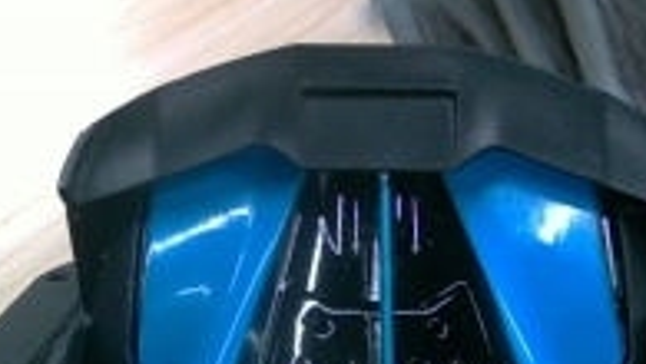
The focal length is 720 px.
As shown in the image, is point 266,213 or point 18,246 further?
point 18,246

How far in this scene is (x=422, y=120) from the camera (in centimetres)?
7.4

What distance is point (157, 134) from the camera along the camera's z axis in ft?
0.246

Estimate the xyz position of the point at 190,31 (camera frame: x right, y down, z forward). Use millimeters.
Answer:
(-52, -59, 287)

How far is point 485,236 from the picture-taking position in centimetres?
7.4

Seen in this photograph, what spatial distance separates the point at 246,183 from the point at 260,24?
22.8cm

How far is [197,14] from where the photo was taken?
0.295m

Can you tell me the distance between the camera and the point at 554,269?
7.4 centimetres

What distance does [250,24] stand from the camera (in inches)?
11.54

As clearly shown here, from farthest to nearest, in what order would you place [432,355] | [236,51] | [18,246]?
1. [236,51]
2. [18,246]
3. [432,355]

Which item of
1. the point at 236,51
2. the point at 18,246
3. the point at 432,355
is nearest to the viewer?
the point at 432,355

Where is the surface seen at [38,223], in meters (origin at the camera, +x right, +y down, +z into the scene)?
(-0.089, 0.013, 0.220)

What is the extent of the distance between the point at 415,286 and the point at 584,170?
0.021m

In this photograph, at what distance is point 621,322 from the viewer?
0.075m

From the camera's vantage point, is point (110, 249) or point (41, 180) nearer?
point (110, 249)

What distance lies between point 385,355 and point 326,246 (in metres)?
0.013

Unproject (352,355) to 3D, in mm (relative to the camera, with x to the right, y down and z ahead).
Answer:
(3, 18, 73)

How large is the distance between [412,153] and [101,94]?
0.210 meters

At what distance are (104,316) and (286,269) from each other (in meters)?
0.020

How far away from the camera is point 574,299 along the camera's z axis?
7.4 cm

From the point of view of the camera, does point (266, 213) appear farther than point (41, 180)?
No

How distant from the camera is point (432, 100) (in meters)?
0.074
